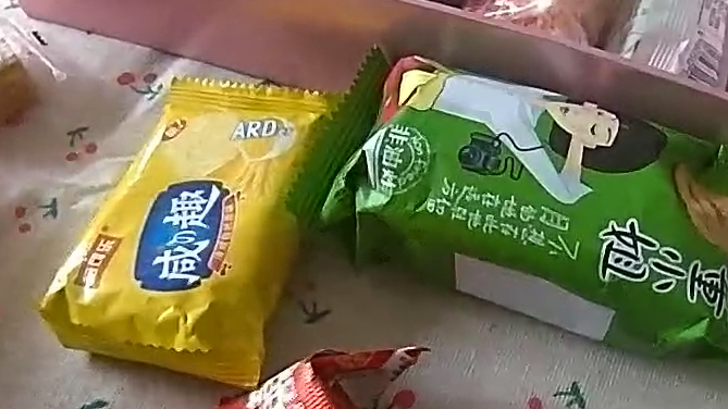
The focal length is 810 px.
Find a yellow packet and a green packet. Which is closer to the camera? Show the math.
Yellow packet: pixel (195, 247), depth ~ 18.7 cm
Green packet: pixel (576, 214), depth ~ 16.5 cm
Comparison: 16.5 < 18.7
Answer: green packet
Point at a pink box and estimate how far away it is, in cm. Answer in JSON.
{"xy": [249, 29], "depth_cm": 23.3}
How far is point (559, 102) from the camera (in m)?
0.180
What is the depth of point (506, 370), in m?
0.190
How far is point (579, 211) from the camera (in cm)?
16.5
